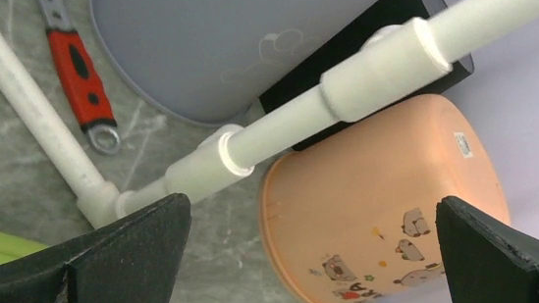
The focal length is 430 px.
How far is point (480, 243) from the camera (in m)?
0.106
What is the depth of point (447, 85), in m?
0.609
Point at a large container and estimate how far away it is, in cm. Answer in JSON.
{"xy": [354, 189], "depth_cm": 46.6}
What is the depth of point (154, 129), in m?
0.469
